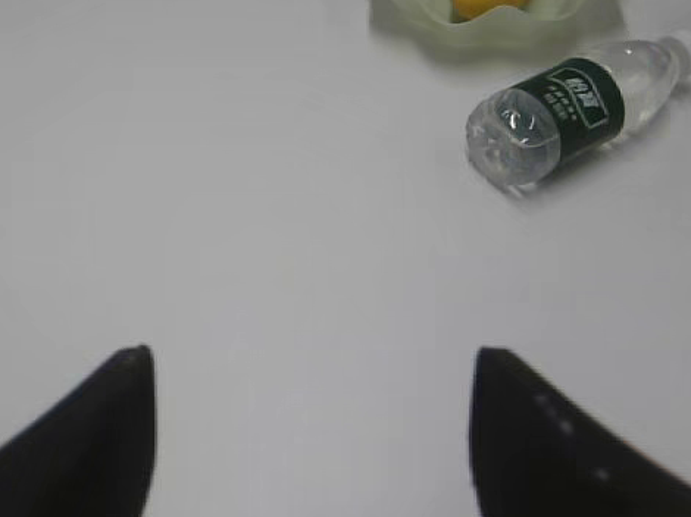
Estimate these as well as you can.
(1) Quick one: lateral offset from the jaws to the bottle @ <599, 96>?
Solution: right by 17.4 cm
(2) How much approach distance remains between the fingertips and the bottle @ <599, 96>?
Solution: 32.4 cm
